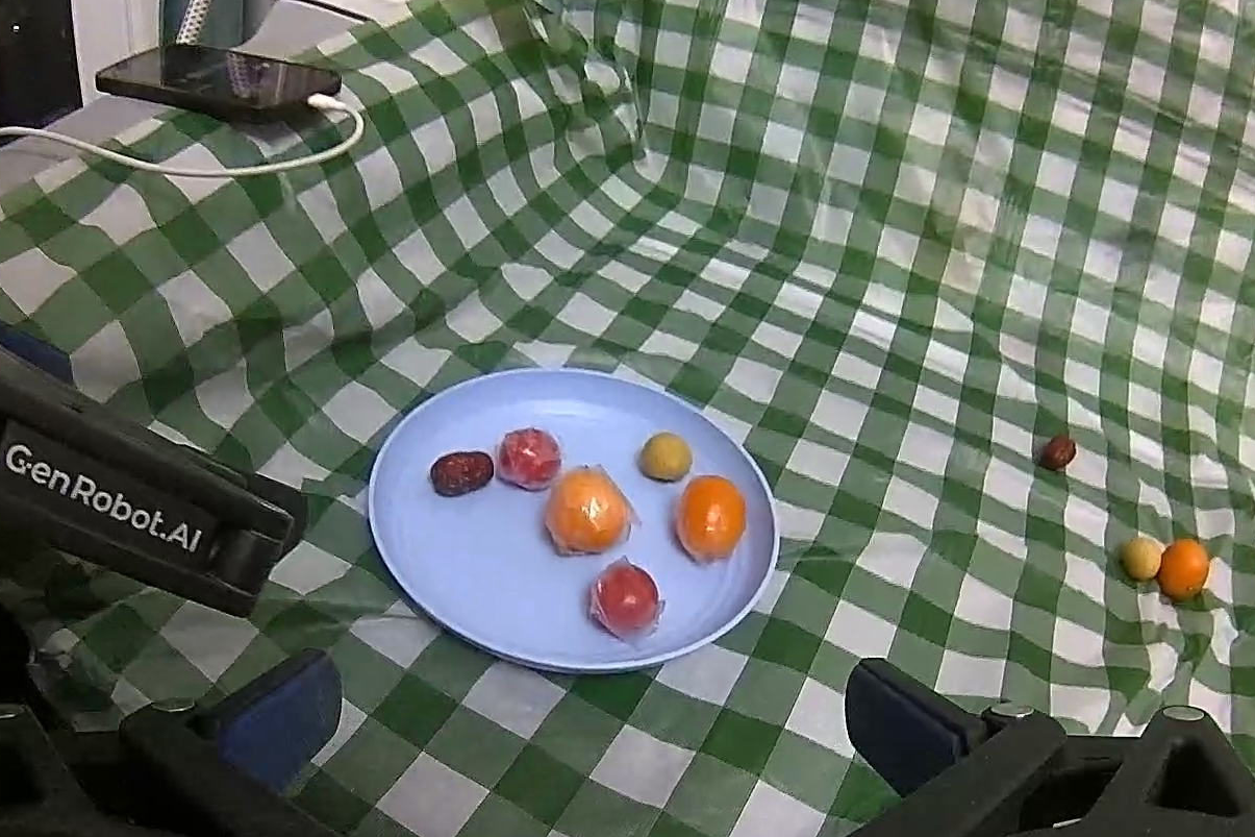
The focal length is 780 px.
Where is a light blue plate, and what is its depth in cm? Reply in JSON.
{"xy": [476, 562], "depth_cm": 36.6}
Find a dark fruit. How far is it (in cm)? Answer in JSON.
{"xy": [458, 472], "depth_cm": 38.7}
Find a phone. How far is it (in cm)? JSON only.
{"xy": [233, 87], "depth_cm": 37.6}
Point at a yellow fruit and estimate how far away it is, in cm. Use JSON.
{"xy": [667, 459], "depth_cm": 41.7}
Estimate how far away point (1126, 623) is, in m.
0.377
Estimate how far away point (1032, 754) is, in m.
0.076
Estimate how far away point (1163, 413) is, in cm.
52.2
